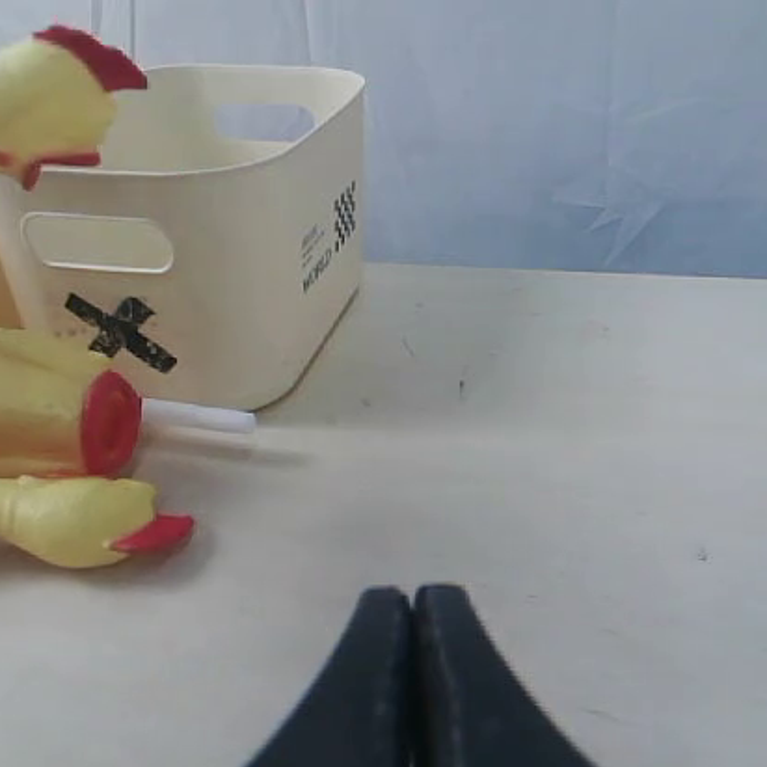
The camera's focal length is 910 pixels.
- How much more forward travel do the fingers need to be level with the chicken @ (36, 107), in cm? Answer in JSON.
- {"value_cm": 28.4}
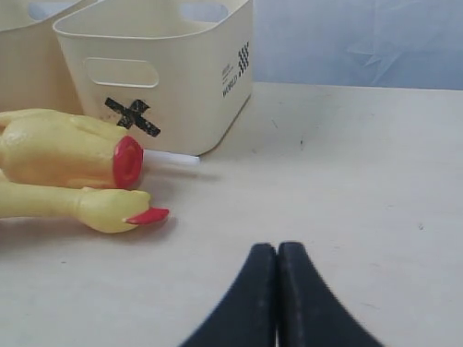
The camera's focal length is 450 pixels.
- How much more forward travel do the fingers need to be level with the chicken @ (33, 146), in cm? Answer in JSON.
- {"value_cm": 28.8}
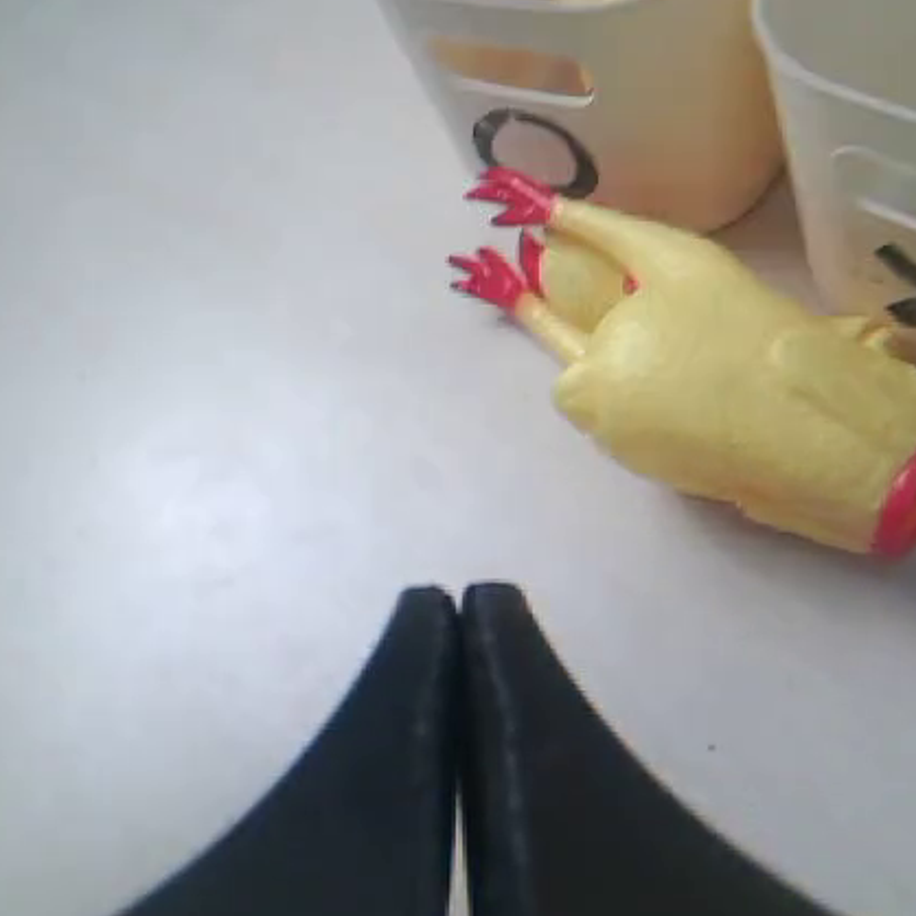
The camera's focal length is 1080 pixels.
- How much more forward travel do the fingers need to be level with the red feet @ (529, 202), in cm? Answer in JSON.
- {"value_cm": 34.5}
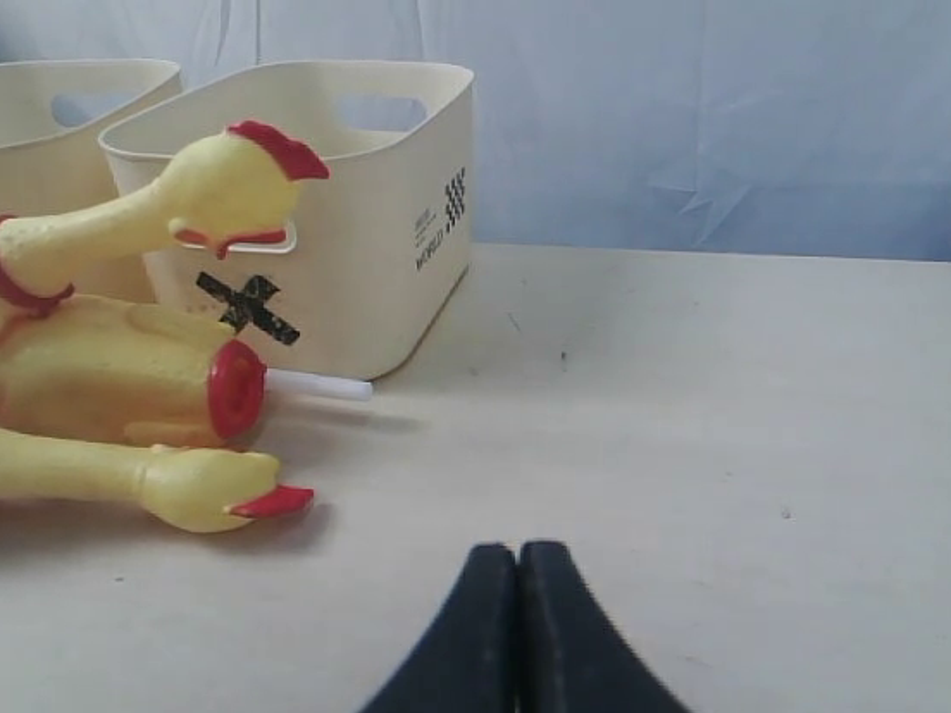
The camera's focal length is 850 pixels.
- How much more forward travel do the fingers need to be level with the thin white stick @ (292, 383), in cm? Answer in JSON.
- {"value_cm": 37.4}
